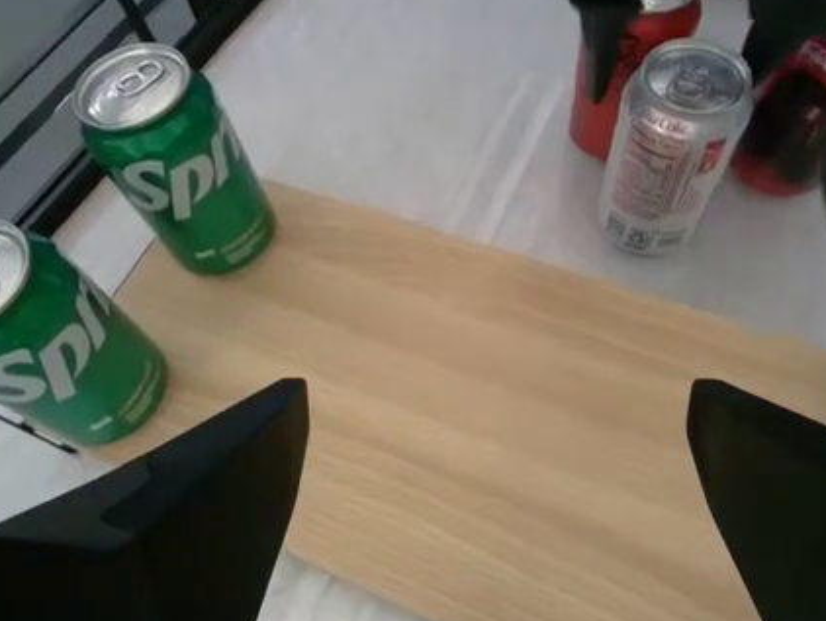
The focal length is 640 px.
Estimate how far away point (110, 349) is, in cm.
29.0
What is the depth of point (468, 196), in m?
0.47
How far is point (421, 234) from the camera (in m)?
0.39
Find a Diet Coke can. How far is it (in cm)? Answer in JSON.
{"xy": [689, 89], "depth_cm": 33.0}
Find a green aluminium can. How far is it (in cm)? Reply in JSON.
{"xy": [2, 314], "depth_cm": 23.8}
